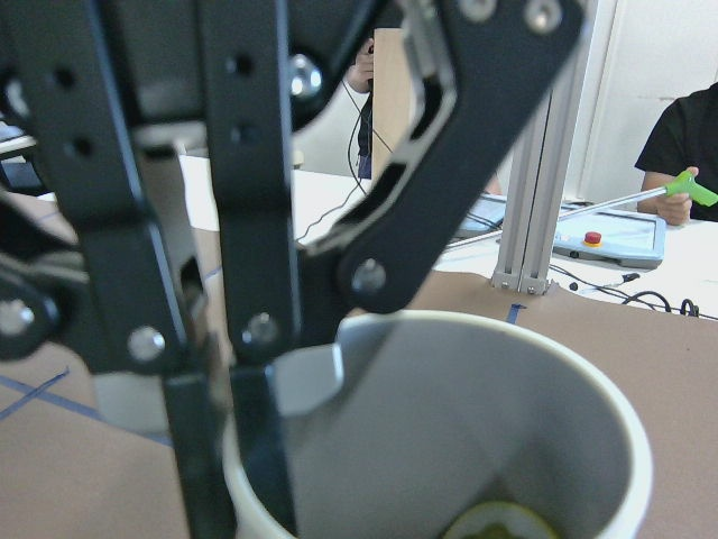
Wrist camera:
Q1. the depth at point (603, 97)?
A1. I'd say 2225 millimetres.

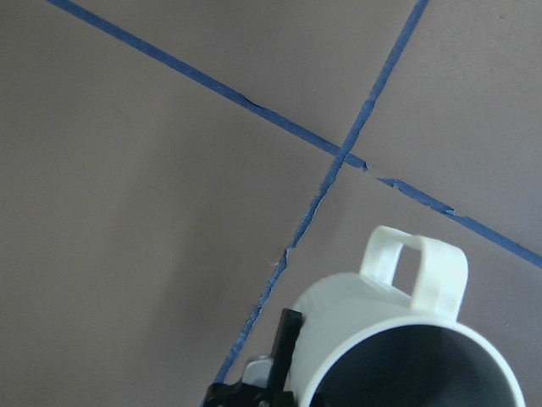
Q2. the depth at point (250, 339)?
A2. I'd say 398 millimetres.

